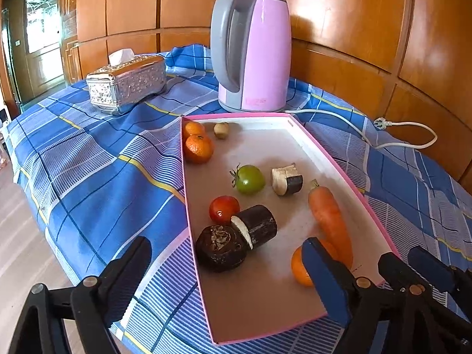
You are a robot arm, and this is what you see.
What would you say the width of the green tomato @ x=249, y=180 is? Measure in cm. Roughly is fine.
3 cm.
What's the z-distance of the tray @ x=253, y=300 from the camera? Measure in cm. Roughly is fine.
15 cm.
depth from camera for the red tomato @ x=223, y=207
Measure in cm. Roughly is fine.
19 cm.
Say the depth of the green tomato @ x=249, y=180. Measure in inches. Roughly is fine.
9 in.
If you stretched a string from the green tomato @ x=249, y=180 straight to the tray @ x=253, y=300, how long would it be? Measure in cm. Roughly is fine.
12 cm.
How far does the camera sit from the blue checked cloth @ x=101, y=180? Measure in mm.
235 mm.
